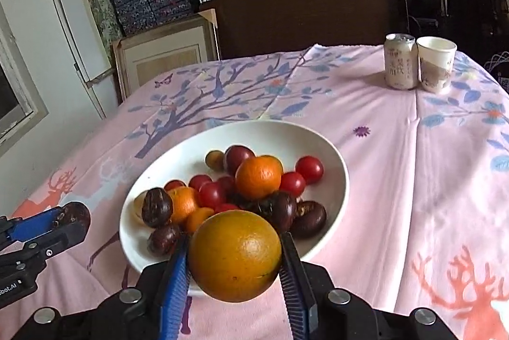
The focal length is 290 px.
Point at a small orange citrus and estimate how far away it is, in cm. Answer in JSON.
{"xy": [185, 196], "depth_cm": 30.6}
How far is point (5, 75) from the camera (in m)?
1.069
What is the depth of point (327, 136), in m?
0.401
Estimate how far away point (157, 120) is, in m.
0.591
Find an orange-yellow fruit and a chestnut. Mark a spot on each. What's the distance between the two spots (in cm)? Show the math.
Orange-yellow fruit: pixel (235, 249), depth ≈ 9.7 cm
Chestnut: pixel (309, 221), depth ≈ 25.7 cm
Offset across the image ≈ 7.0 cm
Depth offset = 25.7 - 9.7 = 16.0 cm
Straight-line distance = sqrt(offset across the image^2 + depth offset^2) = sqrt(7.0^2 + 16.0^2) = 17.5 cm
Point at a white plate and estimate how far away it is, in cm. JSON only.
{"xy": [288, 142], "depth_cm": 37.4}
